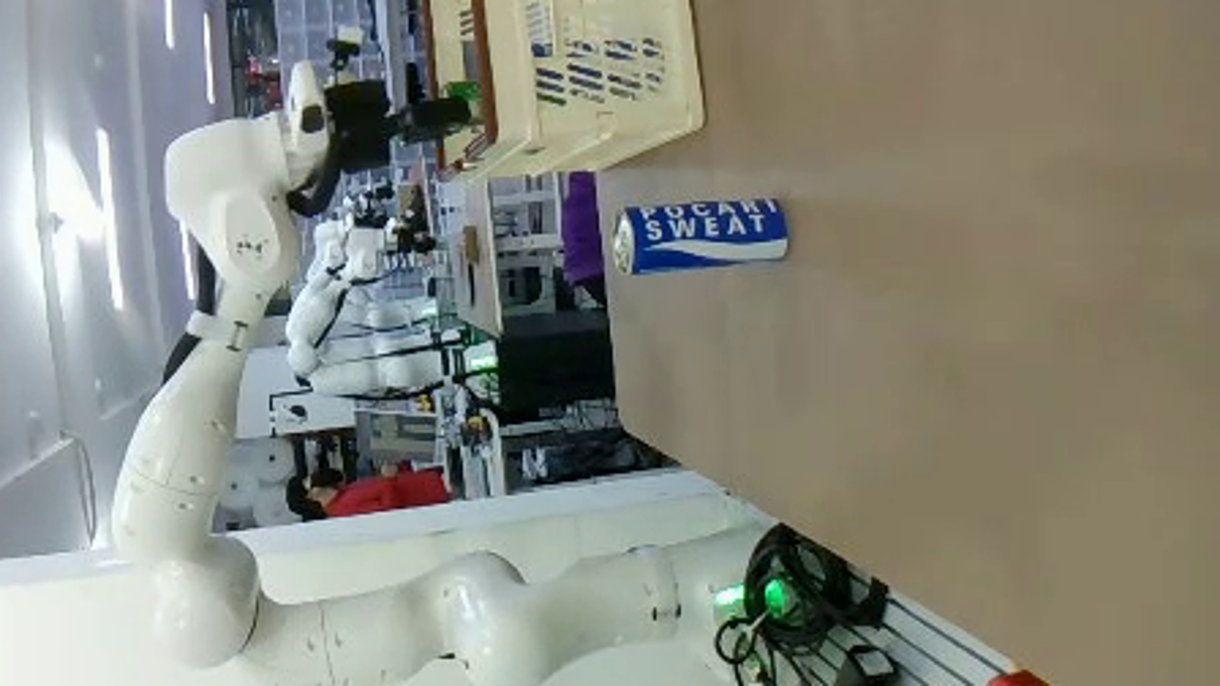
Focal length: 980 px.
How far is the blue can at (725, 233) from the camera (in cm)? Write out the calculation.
Actual size ≈ 14.1 cm
Edge pixels: (612, 243), (789, 228)
Size in the image = √((789 − 612)² + (243 − 228)²) = 178 px
Depth = focal length × actual size / size in the image = 980 × 14.1 / 178 = 77.6 cm
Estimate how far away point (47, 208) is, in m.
3.75
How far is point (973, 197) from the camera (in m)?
0.51
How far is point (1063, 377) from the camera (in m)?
0.46
